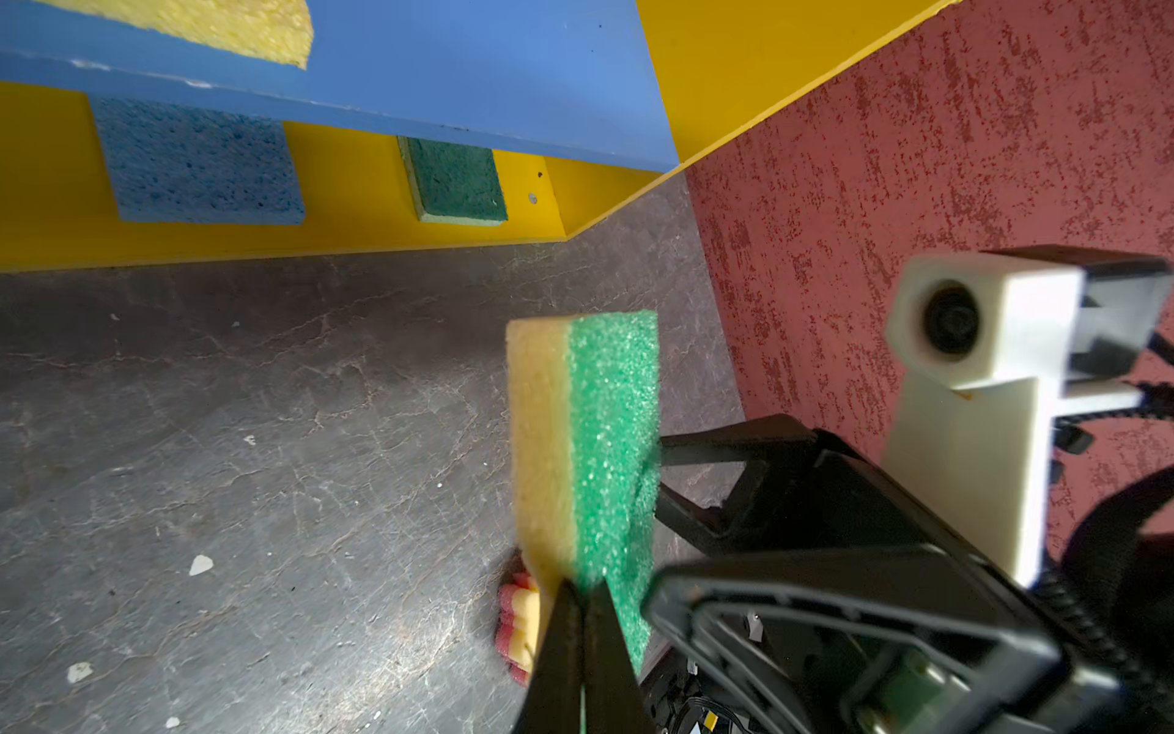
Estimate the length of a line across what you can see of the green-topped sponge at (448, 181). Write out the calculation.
Real span ≈ 7.1 cm
Opposite edges: (408, 179), (500, 185)
Apparent span = sqrt((500 - 408)^2 + (185 - 179)^2) = 92 px
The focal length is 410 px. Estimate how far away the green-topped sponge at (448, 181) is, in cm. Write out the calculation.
Depth = focal length * real span / apparent span = 410 * 7.1 / 92 = 31.6 cm
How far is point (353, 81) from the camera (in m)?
0.154
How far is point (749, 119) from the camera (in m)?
0.274
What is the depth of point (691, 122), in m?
0.302
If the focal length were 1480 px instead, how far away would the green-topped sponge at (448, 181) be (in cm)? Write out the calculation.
Depth = focal length * real span / apparent span = 1480 * 7.1 / 92 = 114.2 cm
